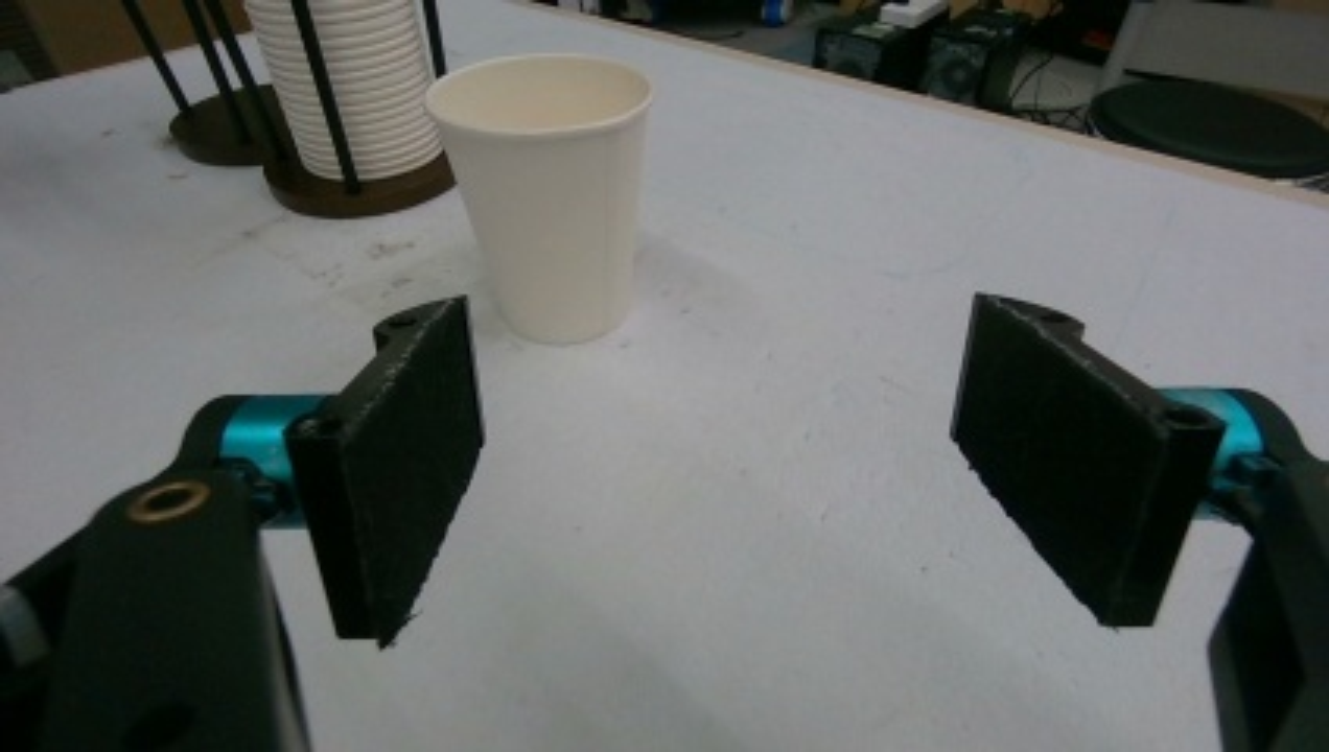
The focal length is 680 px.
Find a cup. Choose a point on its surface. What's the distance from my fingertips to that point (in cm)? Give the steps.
Where the fingertips would meet: at (717, 415), depth ≈ 11.2 cm
Cup: at (515, 167), depth ≈ 21.2 cm
Forward = object depth - fingertip depth = 21.2 - 11.2 = 10.0 cm
Right of the fingertips ≈ -5.5 cm
Down from the fingertips ≈ -7.1 cm
Straight-line distance = sqrt(forward^2 + right^2 + down^2) = sqrt(10.0^2 + (-5.5)^2 + (-7.1)^2) = 13.4 cm
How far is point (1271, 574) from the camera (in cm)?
6.3
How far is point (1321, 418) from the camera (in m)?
0.24
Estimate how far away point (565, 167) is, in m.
0.21
